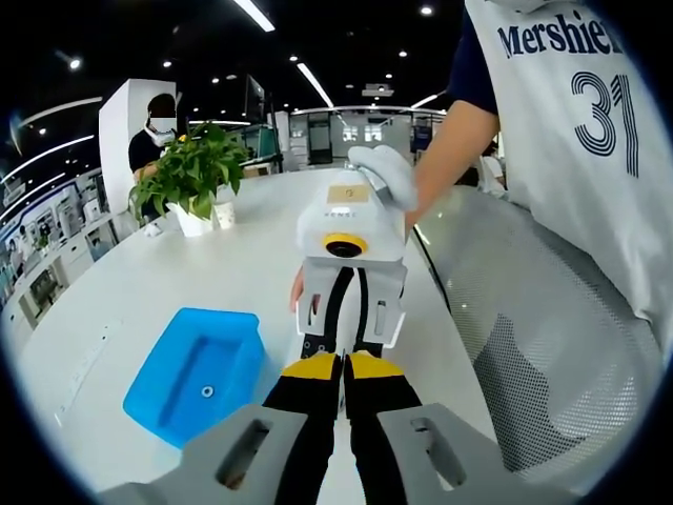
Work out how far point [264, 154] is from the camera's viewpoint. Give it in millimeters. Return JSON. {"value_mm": 1579}
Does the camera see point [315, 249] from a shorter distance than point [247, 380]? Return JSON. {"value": true}
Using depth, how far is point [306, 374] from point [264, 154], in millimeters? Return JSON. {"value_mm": 1820}
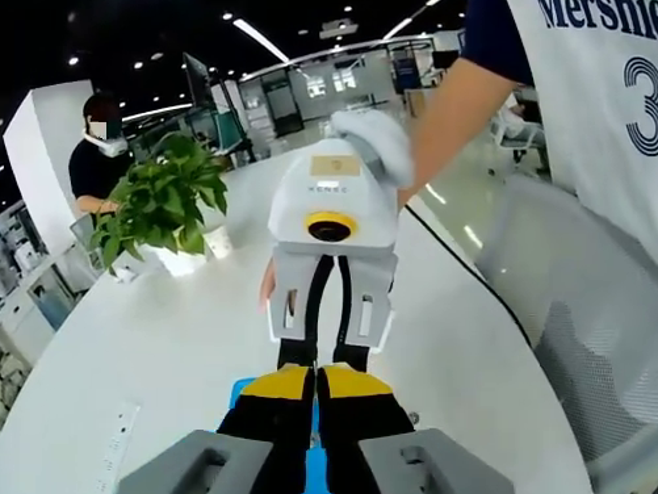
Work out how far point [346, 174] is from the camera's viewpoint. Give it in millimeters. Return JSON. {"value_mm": 131}
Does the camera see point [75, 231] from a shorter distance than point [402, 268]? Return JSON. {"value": false}
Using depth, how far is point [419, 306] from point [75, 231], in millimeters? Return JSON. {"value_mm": 3005}
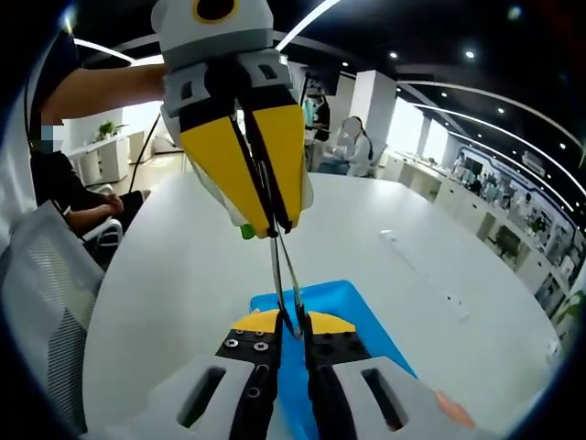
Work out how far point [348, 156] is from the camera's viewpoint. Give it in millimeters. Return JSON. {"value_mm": 2170}
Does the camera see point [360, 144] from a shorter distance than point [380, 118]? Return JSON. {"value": true}
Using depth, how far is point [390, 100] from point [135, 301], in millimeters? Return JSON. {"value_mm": 4646}
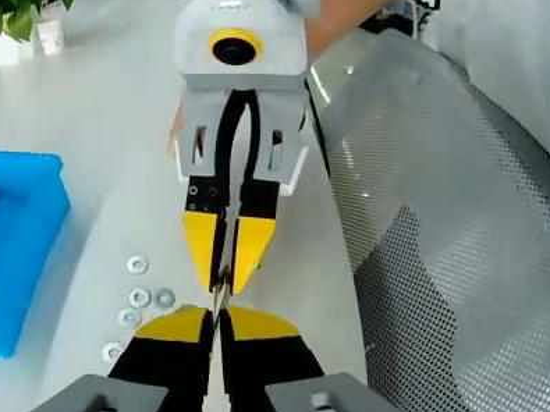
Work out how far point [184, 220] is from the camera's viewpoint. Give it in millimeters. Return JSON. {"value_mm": 163}
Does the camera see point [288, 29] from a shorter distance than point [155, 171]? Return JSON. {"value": true}
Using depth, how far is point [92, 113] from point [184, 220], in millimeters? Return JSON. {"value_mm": 264}
